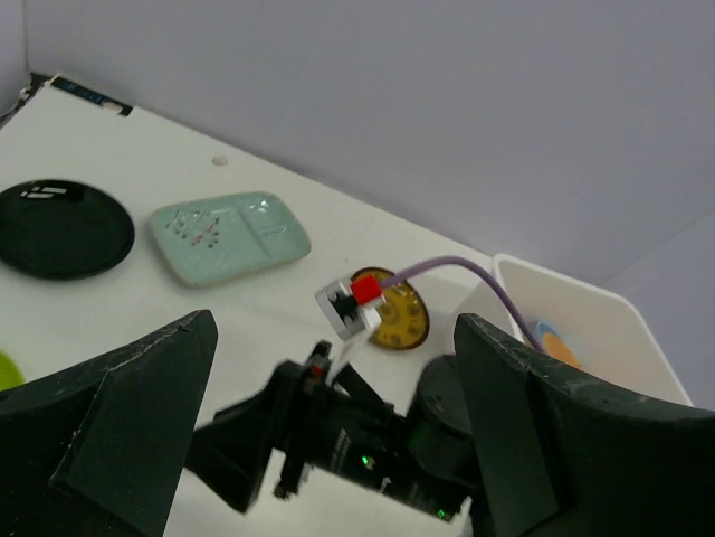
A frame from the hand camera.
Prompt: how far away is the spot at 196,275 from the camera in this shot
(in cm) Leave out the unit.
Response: 55.6

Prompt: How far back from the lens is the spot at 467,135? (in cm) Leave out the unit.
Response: 74.9

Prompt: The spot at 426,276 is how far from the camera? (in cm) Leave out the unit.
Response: 80.2

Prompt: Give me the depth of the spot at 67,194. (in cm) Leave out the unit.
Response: 53.7

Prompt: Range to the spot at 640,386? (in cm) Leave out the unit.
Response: 71.5

